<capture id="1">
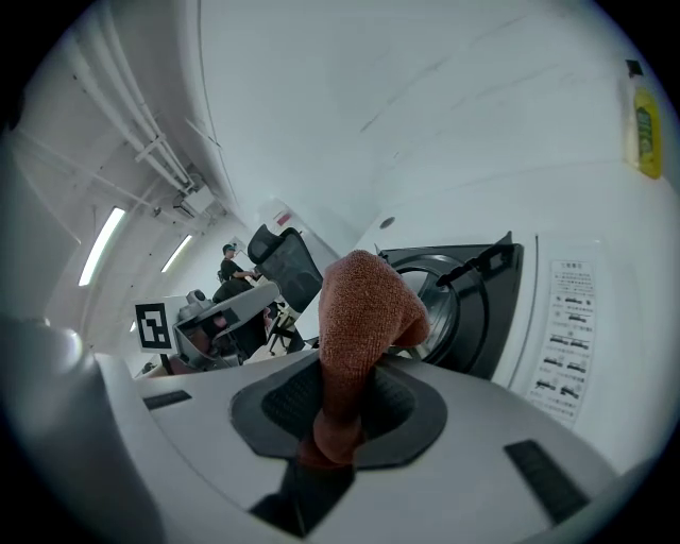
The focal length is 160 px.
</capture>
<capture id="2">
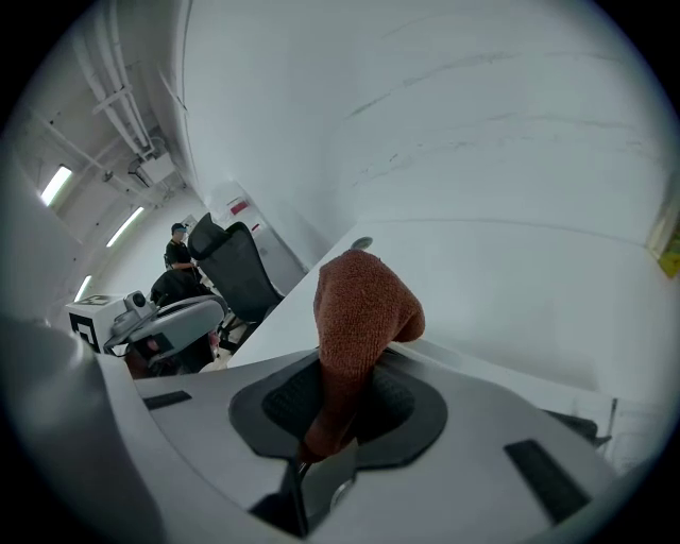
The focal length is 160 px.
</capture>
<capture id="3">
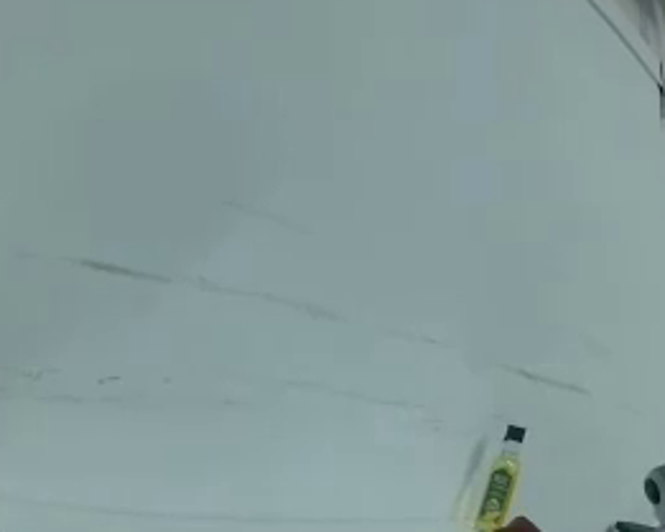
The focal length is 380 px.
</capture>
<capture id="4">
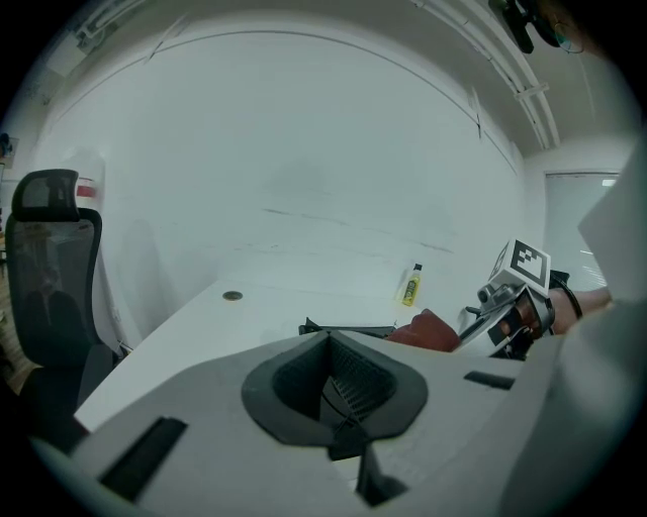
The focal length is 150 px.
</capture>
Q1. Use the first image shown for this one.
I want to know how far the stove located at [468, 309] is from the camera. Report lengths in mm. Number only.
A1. 121

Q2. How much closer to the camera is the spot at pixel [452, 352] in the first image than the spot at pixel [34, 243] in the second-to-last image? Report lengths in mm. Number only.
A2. 298

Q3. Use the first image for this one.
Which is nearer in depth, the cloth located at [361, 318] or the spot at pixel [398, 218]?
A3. cloth located at [361, 318]

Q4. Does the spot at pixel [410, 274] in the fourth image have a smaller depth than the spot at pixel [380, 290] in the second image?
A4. no

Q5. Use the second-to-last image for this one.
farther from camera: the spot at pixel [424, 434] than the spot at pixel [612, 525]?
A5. no

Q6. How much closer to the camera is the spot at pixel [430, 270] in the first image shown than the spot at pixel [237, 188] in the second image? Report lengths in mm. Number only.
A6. 855

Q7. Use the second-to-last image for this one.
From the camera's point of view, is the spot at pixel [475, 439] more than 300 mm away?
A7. yes

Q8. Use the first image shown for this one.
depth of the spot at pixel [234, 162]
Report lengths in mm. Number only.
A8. 1241

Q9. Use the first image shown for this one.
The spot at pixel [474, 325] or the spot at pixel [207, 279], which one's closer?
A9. spot at pixel [474, 325]

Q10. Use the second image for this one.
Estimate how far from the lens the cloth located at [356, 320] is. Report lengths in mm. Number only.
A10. 84

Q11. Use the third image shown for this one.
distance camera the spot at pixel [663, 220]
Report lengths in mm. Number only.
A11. 1005

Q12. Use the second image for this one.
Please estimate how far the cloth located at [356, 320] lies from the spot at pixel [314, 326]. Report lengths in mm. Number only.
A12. 258

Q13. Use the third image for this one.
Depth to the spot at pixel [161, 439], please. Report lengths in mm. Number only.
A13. 426

